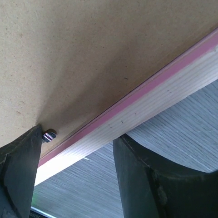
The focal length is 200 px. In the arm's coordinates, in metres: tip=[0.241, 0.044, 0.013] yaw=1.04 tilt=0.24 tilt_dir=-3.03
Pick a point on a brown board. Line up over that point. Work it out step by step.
Brown board: at (23, 59)
Going straight down, the gripper lands at: (77, 131)
Offset right in the image ≈ -0.035 m
Offset up in the image ≈ 0.055 m
Image right, in the arm's axes = (cos(yaw), sin(yaw)) = (cos(1.04), sin(1.04)) = (0.506, 0.862)
Image up, in the arm's axes = (-sin(yaw), cos(yaw)) = (-0.862, 0.506)
Move = offset right × image right + offset up × image up = -0.035 × (0.506, 0.862) + 0.055 × (-0.862, 0.506) = (-0.065, -0.002) m
New position = tip + move = (0.241, 0.044) + (-0.065, -0.002) = (0.176, 0.042) m
Distance to move = √((-0.065)² + (-0.002)²) = 0.065 m
Already lined up (within 0.02 m)? 0.065 ≥ 0.02, so no
